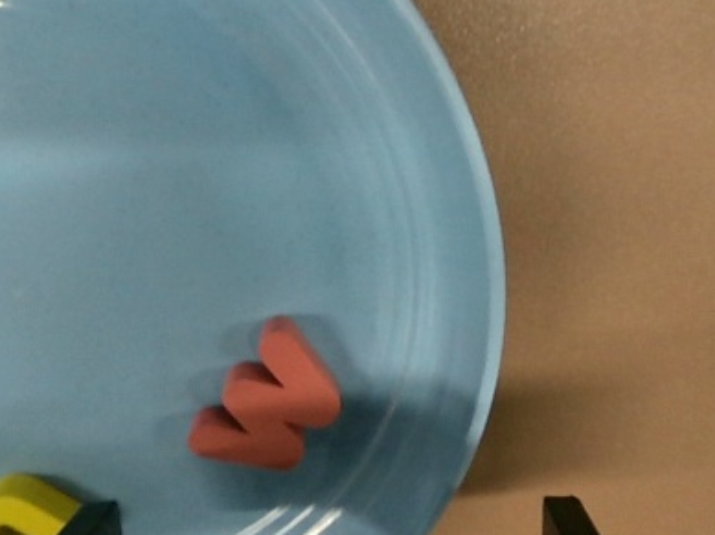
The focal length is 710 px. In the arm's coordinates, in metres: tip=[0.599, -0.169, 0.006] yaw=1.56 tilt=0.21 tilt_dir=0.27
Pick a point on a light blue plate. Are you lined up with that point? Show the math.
Light blue plate: pixel (122, 109)
Going straight down, the gripper lands at: (334, 508)
Gap right in the image ~ -0.039 m
Gap up in the image ~ 0.091 m
Image right, in the arm's axes = (cos(yaw), sin(yaw)) = (cos(1.56), sin(1.56)) = (0.011, 1.000)
Image up, in the arm's axes = (-sin(yaw), cos(yaw)) = (-1.000, 0.011)
Move = gap right * image right + gap up * image up = -0.039 * (0.011, 1.000) + 0.091 * (-1.000, 0.011) = (-0.091, -0.038) m
Target = tip + move = (0.599, -0.169) + (-0.091, -0.038) = (0.508, -0.207) m
Distance to move = sqrt((-0.091)**2 + (-0.038)**2) = 0.099 m
Lined up (within 0.02 m)? 0.099 >= 0.02, so no
